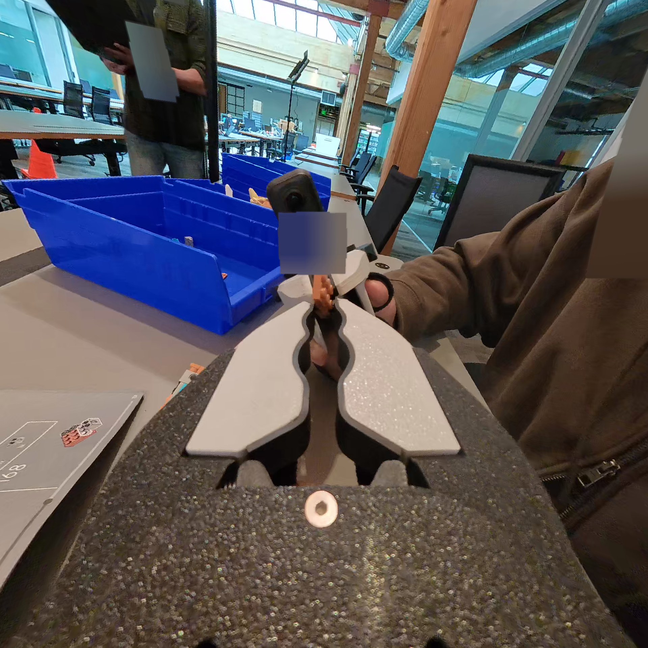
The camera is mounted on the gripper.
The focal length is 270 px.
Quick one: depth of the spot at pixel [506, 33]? 2.994 meters
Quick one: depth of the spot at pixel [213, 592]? 0.041 meters
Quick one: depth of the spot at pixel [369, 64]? 4.530 meters
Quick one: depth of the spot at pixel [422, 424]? 0.069 meters
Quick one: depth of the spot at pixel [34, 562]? 0.143 meters
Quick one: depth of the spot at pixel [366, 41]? 4.384 meters
